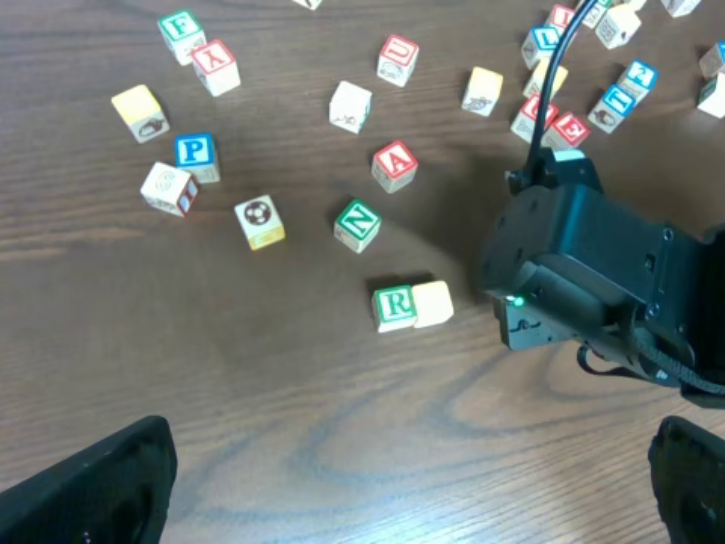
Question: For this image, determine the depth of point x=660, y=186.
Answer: Depth: 19.2 inches.

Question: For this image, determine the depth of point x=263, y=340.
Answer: Depth: 16.0 inches.

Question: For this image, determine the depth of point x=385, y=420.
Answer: Depth: 15.6 inches.

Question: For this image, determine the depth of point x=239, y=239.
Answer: Depth: 16.9 inches.

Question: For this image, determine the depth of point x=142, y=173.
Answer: Depth: 17.3 inches.

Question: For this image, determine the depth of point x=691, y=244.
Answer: Depth: 8.5 inches.

